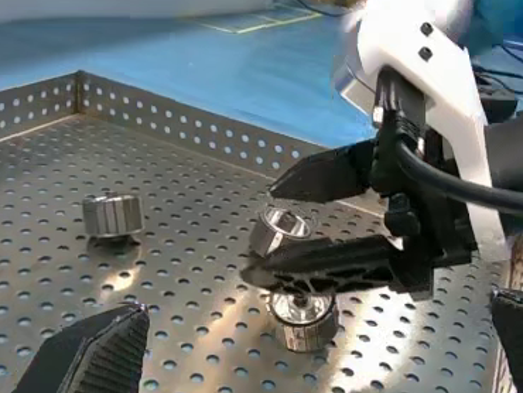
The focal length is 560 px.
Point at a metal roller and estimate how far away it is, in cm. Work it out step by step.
Pixel: (308, 317)
Opposite edges: (277, 323), (337, 323)
Size in pixels = 337 − 277 = 60 px
True size ≈ 3.0 cm
Depth = focal length × true size / size in pixels = 560 × 3.0 / 60 = 28.0 cm
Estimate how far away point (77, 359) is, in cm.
7.9
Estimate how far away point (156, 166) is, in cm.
42.7
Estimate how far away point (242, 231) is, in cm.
36.4
